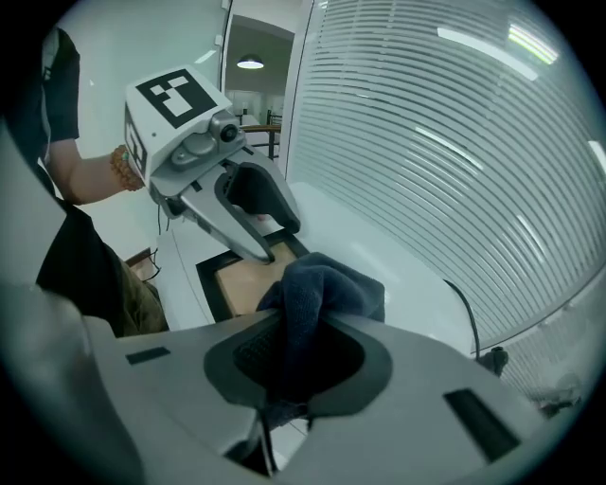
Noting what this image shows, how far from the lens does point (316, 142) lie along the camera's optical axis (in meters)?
0.44

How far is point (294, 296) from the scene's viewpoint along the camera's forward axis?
8.6 cm

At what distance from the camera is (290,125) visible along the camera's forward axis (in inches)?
17.94

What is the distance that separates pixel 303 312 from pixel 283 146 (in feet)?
2.04

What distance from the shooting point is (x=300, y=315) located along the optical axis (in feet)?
0.26

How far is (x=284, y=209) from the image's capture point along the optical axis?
152mm

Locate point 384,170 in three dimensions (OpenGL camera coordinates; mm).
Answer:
(226, 189, -342)

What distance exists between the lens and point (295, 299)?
8.4cm

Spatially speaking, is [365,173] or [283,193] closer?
[283,193]

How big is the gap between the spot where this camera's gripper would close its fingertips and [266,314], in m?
0.03

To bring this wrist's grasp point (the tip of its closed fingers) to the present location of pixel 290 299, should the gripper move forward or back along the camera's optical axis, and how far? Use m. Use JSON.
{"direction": "back", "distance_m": 0.022}

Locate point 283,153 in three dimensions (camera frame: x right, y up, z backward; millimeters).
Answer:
(-83, 358, -545)

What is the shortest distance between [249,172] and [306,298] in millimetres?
135

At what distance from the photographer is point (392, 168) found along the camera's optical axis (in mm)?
324

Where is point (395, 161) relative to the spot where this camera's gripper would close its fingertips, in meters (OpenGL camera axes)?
(0.249, 0.257, -0.204)

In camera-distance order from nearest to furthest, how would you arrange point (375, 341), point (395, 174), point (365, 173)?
point (375, 341)
point (395, 174)
point (365, 173)

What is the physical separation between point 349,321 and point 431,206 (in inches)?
15.79

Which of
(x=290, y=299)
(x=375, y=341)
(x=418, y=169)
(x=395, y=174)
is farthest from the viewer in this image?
(x=395, y=174)

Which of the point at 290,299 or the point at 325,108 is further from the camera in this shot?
the point at 325,108

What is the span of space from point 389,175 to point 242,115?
7.35 meters

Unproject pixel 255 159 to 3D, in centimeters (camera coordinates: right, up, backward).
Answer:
(-5.2, 8.5, -13.7)

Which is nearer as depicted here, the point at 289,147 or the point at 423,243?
the point at 423,243

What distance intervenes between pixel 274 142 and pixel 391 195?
187.2 cm

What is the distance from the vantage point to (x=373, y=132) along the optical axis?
1.012 feet

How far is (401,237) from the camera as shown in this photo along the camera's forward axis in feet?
1.29

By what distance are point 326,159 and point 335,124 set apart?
0.12 m

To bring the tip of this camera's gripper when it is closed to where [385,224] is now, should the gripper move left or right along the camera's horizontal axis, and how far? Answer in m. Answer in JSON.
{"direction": "right", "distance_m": 0.269}
